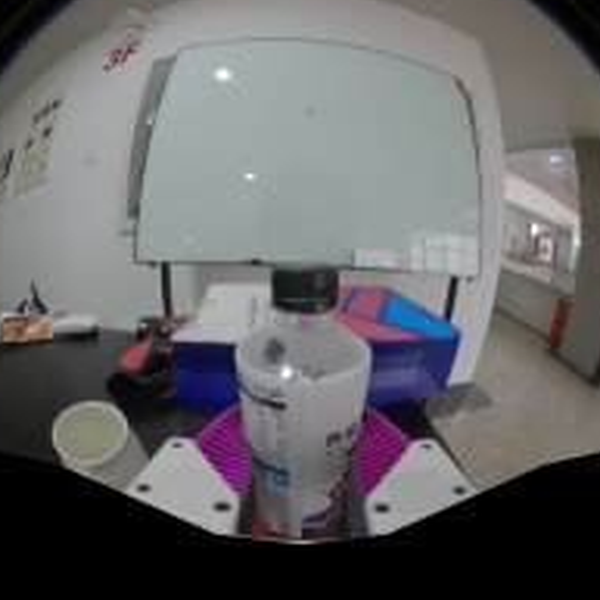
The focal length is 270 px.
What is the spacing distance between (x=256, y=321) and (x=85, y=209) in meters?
1.41

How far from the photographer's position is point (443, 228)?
0.82m

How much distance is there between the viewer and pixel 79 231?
1.11 m

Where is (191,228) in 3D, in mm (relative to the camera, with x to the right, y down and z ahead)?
(-333, -218, 767)

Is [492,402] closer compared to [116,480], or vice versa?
[116,480]

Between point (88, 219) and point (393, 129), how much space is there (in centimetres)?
153.3

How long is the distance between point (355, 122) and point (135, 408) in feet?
3.11

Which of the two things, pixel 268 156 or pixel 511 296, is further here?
pixel 511 296

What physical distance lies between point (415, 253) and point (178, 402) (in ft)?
2.61

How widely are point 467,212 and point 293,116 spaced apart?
69.5 cm

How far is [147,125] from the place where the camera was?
97.5 centimetres

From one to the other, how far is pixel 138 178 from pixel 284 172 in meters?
0.83

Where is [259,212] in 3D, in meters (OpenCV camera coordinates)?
(-0.120, -0.258, 0.774)

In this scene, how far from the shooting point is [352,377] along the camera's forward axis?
3.67 inches

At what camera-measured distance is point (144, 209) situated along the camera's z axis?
2.428ft

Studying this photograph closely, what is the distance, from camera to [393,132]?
2.473 ft

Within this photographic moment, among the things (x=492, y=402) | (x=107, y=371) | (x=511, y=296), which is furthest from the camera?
(x=511, y=296)

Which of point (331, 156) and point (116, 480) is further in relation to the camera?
point (331, 156)

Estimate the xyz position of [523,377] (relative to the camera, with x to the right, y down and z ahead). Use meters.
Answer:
(1.982, 0.697, 1.695)

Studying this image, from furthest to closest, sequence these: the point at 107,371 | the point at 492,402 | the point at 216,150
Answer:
the point at 492,402 → the point at 216,150 → the point at 107,371

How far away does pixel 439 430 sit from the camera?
1265 millimetres

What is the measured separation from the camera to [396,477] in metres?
0.08

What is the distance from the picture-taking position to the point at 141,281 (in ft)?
4.04
